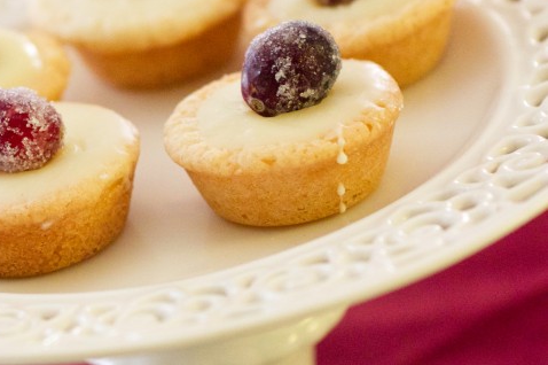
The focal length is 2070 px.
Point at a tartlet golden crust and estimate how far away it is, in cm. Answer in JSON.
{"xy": [287, 164], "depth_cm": 38.5}
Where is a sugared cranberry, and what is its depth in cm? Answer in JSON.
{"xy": [9, 130], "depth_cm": 39.3}
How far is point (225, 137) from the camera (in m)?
0.397
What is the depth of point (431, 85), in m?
0.432
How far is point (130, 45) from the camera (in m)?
0.446
